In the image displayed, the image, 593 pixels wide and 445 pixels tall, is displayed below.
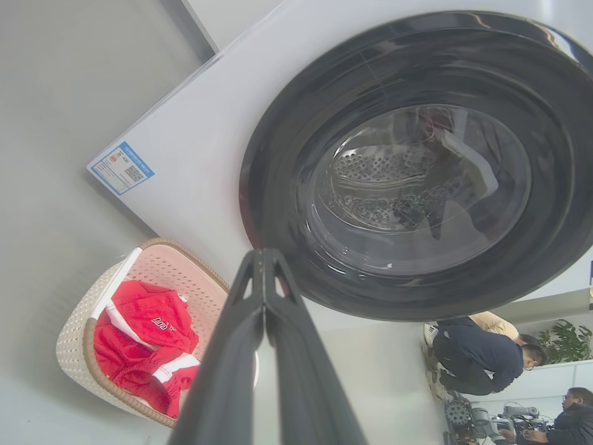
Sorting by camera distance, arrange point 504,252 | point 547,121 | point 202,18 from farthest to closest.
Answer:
point 202,18
point 504,252
point 547,121

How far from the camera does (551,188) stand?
378 mm

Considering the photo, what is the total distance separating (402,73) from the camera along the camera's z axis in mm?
327

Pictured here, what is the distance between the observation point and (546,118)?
326 mm

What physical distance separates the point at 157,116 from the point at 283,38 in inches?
8.23

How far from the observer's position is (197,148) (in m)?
0.446

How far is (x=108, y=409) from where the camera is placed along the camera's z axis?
16.93 inches

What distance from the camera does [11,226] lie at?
39.8 centimetres

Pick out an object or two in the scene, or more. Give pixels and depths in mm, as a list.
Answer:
- basket (78,337): 338 mm

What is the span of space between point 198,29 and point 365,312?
1.002m

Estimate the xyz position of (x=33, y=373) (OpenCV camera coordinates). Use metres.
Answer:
(-0.360, 0.207, 0.364)

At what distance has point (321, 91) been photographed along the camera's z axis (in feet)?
1.136

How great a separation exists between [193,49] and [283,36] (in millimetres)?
814

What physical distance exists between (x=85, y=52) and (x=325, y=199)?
23.90 inches

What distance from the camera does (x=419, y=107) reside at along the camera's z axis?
14.13 inches

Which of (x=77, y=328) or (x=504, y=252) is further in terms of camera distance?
(x=504, y=252)

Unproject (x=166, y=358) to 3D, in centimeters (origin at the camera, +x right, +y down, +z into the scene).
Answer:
(-19.7, 20.7, 43.3)

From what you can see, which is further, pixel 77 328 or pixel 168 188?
pixel 168 188
